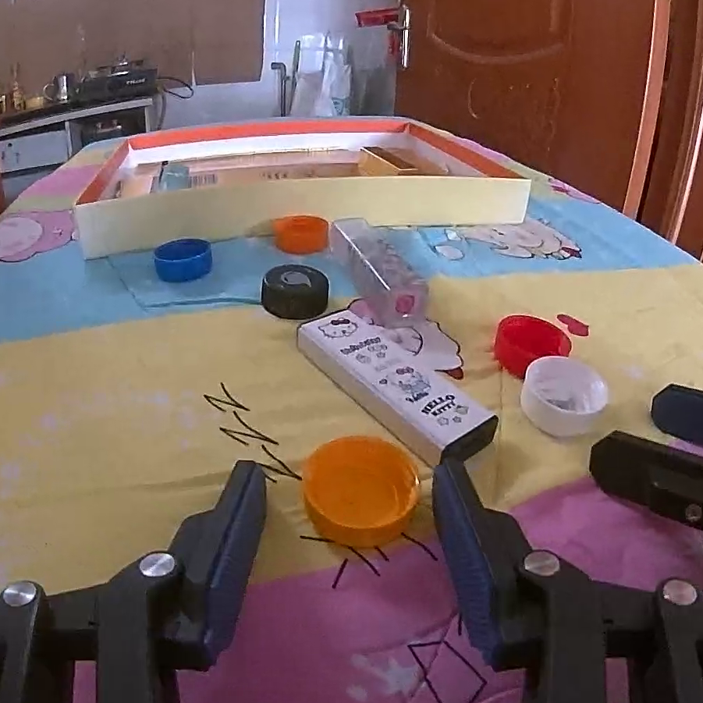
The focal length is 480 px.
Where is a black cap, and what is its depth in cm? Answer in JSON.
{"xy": [292, 291], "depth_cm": 20.0}
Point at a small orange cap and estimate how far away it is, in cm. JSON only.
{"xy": [362, 488], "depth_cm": 12.0}
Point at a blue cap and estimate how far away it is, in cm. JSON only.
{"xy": [180, 259], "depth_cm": 23.8}
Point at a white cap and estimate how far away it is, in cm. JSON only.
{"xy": [561, 396], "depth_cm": 15.9}
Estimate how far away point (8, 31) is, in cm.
142.9
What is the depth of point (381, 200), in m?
0.286
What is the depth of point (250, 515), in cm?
10.1
